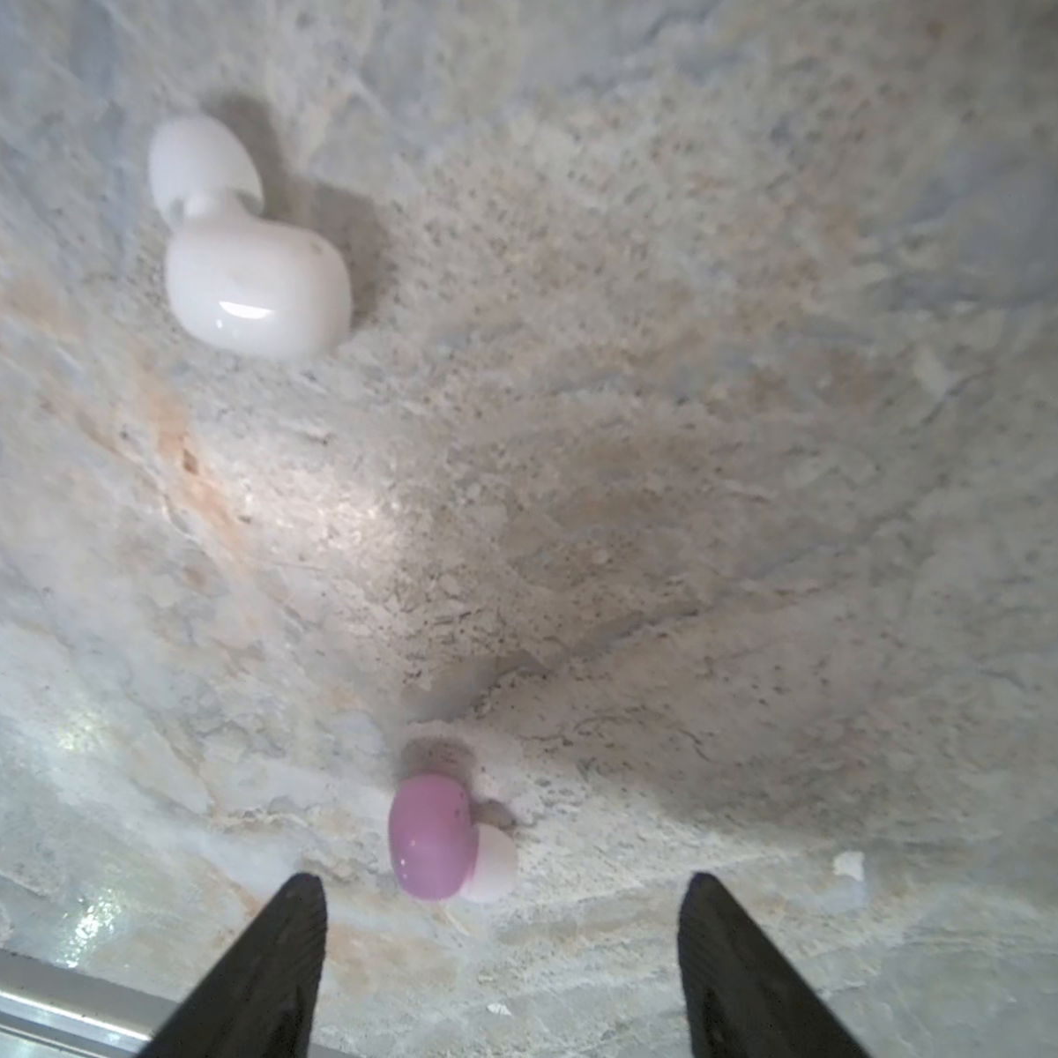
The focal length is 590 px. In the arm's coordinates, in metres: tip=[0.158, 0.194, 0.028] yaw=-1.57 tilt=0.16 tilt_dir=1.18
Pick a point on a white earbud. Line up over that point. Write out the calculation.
White earbud: pixel (253, 277)
Going straight down, the gripper lands at: (499, 813)
Gap right in the picture ≈ -0.027 m
Gap up in the picture ≈ 0.086 m
Picture right, in the arm's axes = (cos(yaw), sin(yaw)) = (cos(-1.57), sin(-1.57)) = (0.001, -1.000)
Picture up, in the arm's axes = (-sin(yaw), cos(yaw)) = (1.000, 0.001)
Move = gap right * picture right + gap up * picture up = -0.027 * (0.001, -1.000) + 0.086 * (1.000, 0.001) = (0.086, 0.027) m
Target = tip + move = (0.158, 0.194) + (0.086, 0.027) = (0.244, 0.221) m
Length of the move = sqrt(0.086^2 + 0.027^2) = 0.090 m
Lined up before the move (within 0.02 m)? 0.090 >= 0.02, so no
